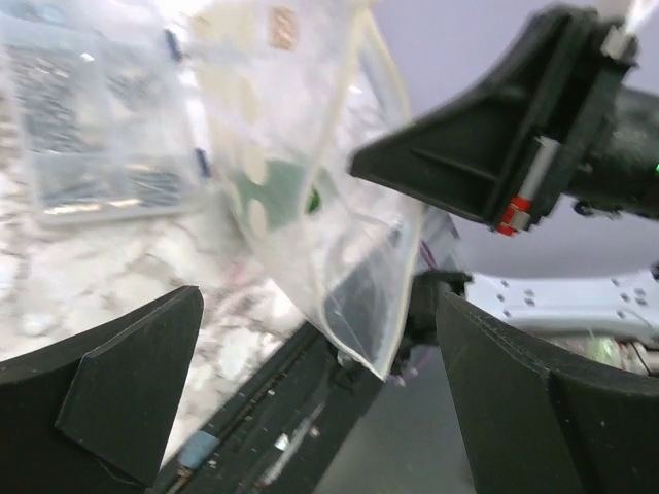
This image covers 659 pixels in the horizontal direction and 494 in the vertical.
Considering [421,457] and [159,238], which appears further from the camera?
[421,457]

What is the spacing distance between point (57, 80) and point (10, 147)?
70 mm

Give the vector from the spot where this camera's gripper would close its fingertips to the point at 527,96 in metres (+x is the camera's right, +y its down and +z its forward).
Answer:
(0.095, -0.089, 0.032)

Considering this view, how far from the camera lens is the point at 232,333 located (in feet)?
1.35

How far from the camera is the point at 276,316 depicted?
1.496 feet

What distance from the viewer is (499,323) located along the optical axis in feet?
0.35

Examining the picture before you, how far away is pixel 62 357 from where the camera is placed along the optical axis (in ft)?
0.27

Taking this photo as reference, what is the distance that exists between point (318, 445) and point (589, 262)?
1.758 feet

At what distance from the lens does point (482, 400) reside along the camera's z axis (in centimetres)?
10.2

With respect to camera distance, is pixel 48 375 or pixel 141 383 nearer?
pixel 48 375

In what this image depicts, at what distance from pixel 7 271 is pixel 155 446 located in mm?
264

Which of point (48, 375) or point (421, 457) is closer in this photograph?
point (48, 375)

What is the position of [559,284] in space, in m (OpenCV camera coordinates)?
(0.247, 0.036, 0.435)

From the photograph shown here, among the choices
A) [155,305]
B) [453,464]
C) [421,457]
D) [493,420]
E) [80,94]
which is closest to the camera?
[493,420]

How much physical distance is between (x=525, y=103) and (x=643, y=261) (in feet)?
1.98

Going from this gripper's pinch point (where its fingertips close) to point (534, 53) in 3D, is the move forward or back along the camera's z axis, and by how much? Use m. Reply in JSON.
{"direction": "forward", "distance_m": 0.023}

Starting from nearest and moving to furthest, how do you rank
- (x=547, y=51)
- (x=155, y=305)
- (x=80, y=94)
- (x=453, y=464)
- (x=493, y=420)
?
(x=493, y=420) → (x=155, y=305) → (x=547, y=51) → (x=80, y=94) → (x=453, y=464)

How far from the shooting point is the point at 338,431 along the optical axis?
483 mm

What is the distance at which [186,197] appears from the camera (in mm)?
403

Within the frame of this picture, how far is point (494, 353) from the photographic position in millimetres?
94

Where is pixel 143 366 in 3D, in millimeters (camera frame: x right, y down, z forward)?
(-49, 30, 105)

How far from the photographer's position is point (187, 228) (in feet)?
1.31

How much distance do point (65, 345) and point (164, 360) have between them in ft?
0.10

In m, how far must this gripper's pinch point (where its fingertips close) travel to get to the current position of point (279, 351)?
0.32

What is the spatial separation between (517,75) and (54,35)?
372mm

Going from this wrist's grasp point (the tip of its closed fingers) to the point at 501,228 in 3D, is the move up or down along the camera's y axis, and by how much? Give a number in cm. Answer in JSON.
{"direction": "up", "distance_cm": 3.0}

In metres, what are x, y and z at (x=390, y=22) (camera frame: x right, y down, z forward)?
(0.095, -0.374, 0.651)
